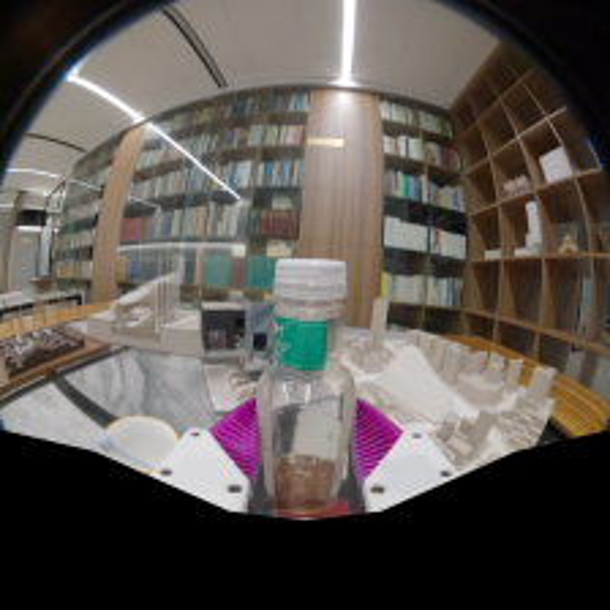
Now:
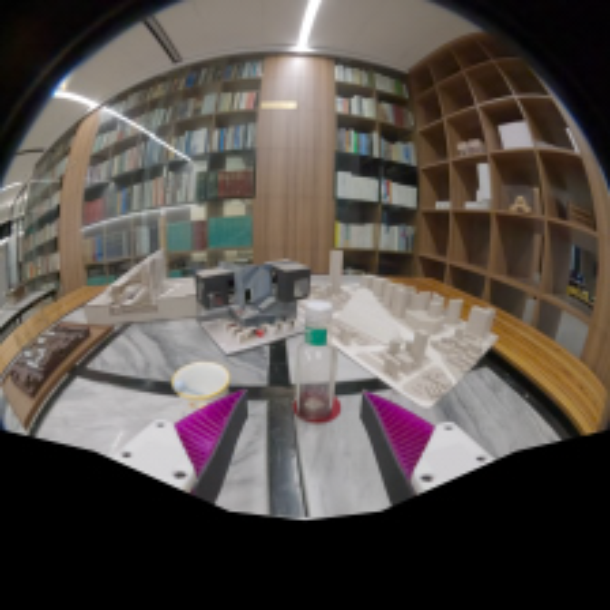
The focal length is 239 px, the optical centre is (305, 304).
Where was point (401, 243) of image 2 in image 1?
[449, 298]
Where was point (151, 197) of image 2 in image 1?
[191, 225]
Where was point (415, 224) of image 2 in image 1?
[464, 277]
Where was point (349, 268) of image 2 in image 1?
[394, 323]
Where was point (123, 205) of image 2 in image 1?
[163, 229]
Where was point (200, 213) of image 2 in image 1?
[240, 250]
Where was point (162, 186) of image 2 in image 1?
[203, 215]
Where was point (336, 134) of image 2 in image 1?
[384, 176]
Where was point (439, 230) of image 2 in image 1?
[488, 282]
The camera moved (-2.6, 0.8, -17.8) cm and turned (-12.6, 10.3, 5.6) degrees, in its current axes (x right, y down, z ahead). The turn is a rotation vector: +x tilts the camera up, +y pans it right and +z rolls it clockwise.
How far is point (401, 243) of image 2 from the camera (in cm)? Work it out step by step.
In image 1: (449, 298)
Lens distortion: too large to triangulate
Estimated depth ≈ 233.8 cm
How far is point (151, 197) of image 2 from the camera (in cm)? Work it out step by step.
In image 1: (191, 225)
Lens distortion: too large to triangulate
Estimated depth ≈ 183.5 cm
